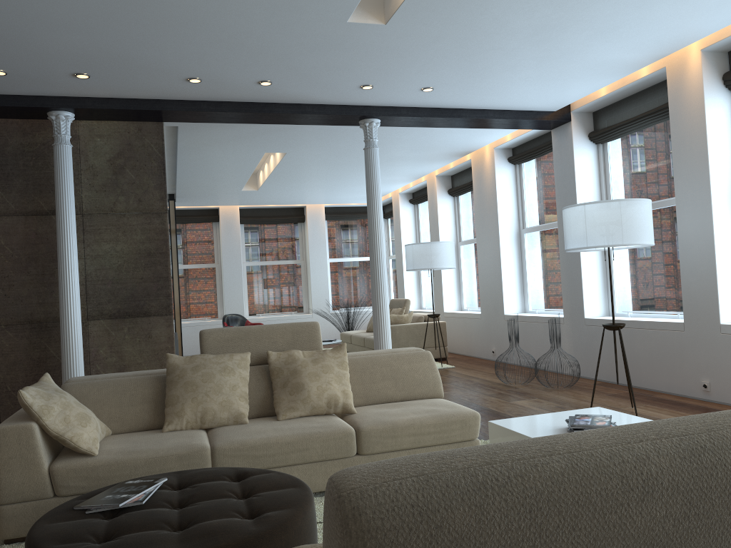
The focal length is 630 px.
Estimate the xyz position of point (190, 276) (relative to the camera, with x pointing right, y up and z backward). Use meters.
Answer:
(-3.62, -0.05, -13.13)

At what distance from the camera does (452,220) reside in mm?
10843

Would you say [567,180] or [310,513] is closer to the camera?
[310,513]

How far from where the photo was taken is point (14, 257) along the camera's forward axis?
5.81 metres

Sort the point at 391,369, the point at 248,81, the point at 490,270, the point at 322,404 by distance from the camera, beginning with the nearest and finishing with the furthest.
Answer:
1. the point at 322,404
2. the point at 391,369
3. the point at 248,81
4. the point at 490,270

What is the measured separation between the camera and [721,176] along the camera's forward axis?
5376 mm

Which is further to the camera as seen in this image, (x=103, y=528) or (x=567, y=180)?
(x=567, y=180)

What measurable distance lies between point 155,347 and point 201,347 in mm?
2370

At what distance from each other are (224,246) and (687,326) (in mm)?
9424

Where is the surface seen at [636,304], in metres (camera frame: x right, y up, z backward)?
(2.88, -0.32, -6.74)

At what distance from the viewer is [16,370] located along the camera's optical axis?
578 cm

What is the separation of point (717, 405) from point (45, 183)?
6.27 meters

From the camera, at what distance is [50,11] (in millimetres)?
3977

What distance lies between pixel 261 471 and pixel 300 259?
11.1 metres

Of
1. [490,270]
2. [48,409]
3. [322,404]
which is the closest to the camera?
[48,409]

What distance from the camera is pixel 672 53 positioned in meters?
5.66

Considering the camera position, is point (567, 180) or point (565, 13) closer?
point (565, 13)

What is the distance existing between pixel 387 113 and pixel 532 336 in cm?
350

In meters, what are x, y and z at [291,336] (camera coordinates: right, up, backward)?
(-0.49, -0.41, -4.17)

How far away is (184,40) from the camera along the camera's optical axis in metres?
4.53

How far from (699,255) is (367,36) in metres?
3.39

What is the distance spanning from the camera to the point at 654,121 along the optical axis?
6284 millimetres

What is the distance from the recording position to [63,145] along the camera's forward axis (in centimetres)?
570
